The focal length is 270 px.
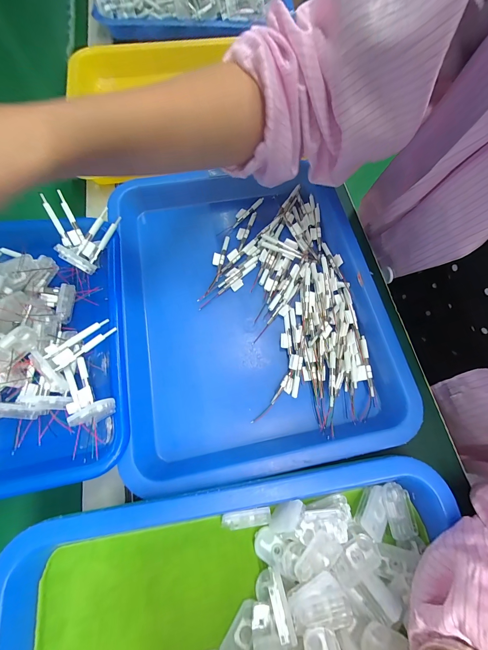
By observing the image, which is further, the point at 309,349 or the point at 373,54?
the point at 309,349

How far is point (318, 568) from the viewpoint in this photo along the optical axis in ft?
0.598

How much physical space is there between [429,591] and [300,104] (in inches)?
13.56

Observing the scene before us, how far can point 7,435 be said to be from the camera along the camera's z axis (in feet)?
0.745

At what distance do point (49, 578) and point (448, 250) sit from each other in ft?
1.311

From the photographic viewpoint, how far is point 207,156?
0.210m

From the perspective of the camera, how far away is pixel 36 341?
225 millimetres

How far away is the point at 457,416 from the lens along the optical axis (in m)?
0.253

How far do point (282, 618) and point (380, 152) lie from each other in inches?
13.31

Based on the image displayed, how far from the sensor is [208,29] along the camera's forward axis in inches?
17.03

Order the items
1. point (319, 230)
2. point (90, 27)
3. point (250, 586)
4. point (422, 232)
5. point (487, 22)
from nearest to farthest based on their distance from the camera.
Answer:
point (487, 22) < point (250, 586) < point (422, 232) < point (319, 230) < point (90, 27)

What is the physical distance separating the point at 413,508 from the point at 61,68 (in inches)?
57.33

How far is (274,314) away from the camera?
0.288 metres

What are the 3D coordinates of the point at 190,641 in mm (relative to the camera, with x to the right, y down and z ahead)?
(-38, 224, 189)

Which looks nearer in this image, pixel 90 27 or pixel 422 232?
pixel 422 232

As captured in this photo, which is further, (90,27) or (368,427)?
(90,27)

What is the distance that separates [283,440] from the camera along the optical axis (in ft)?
0.806

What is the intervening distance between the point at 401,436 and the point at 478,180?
201 mm

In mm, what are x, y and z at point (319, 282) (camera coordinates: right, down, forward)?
(81, -45, 285)

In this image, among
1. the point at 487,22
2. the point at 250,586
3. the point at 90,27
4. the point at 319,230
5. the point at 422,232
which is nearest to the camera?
the point at 487,22

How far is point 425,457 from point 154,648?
25.9cm

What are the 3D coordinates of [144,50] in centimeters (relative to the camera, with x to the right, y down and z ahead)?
(-14.8, -40.7, 39.6)

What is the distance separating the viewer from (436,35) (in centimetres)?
15.0
